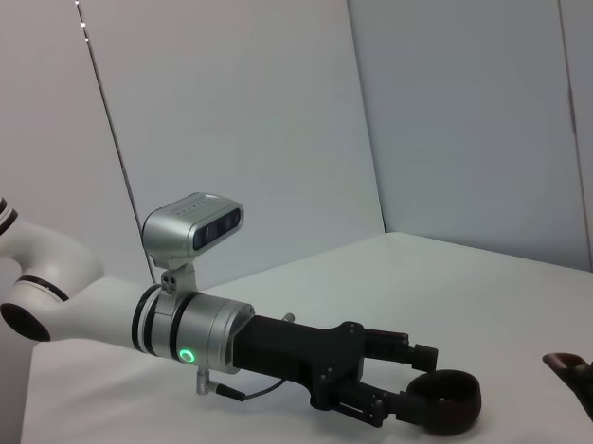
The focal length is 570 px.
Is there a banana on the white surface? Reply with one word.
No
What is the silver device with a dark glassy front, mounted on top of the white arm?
It is a camera attached to the robot arm.
Which is nearer to the camera, would you say: the spot at pixel (408,272) or the spot at pixel (262,171)?
The spot at pixel (408,272)
Which would the camera see as farther away: the point at (441,399) or the spot at pixel (549,188)?
The spot at pixel (549,188)
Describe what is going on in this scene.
A white robot arm with a silver camera mounted on it reaches across a white surface. Its black gripper is at a small, dark, round container. Plain pale panels stand behind it, and part of another dark object shows at the right edge.
